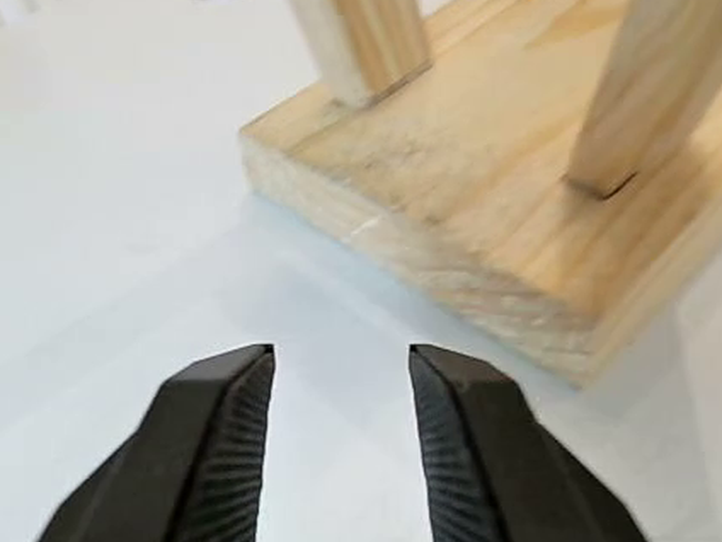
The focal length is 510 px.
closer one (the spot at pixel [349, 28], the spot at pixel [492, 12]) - The spot at pixel [349, 28].
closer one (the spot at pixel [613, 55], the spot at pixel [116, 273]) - The spot at pixel [613, 55].
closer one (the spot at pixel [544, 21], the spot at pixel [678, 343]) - The spot at pixel [678, 343].
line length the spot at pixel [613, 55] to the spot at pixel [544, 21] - 10.0 centimeters.
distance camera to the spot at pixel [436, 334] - 14.4 centimeters.
